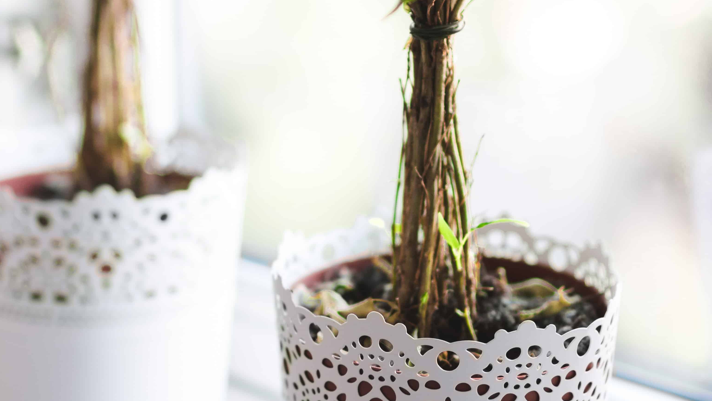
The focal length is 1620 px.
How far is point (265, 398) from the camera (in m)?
0.920
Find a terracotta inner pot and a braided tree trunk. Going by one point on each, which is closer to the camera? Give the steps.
Terracotta inner pot: at (491, 265), depth ≈ 69.4 cm
Braided tree trunk: at (433, 167), depth ≈ 61.2 cm
Compare the depths: 61.2 < 69.4
Closer: braided tree trunk
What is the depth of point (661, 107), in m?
0.744
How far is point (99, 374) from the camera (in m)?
0.752
